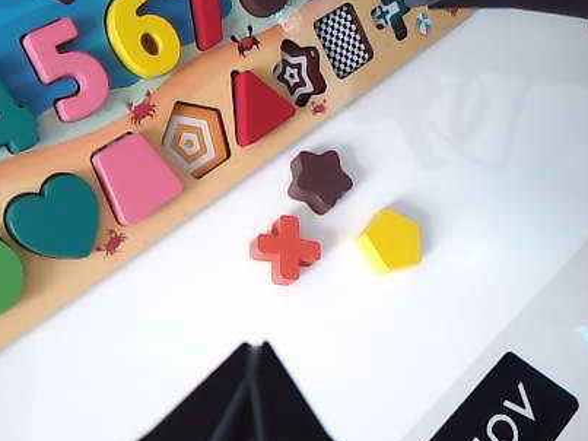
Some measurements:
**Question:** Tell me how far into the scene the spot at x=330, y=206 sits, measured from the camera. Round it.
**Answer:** I'd say 31 cm.

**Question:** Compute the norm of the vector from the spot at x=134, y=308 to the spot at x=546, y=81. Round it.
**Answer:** Around 30 cm, point to point.

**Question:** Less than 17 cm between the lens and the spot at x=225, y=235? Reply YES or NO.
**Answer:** NO

